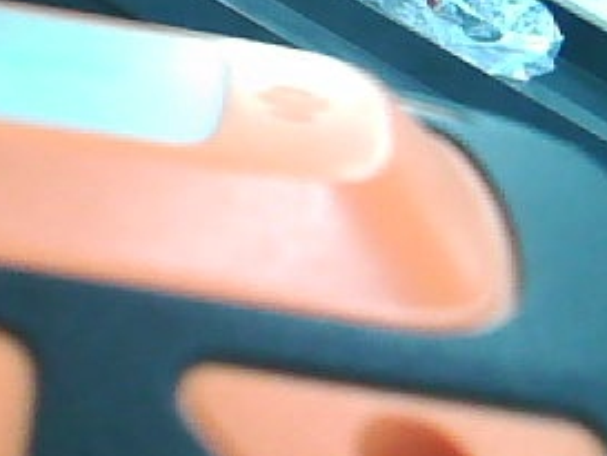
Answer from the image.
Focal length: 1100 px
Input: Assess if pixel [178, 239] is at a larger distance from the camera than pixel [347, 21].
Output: No.
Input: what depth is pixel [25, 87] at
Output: 7.7 centimeters, roughly.
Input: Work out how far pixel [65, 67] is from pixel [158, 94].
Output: It comes to 0.8 centimeters.
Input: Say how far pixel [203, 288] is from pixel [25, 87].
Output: Approximately 2.5 centimeters.
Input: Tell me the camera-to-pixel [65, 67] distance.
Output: It's roughly 8.2 centimeters from the lens.
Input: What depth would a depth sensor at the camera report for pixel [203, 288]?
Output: Approximately 6.2 centimeters.
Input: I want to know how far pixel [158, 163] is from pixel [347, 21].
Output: About 90.6 centimeters, straight-line.
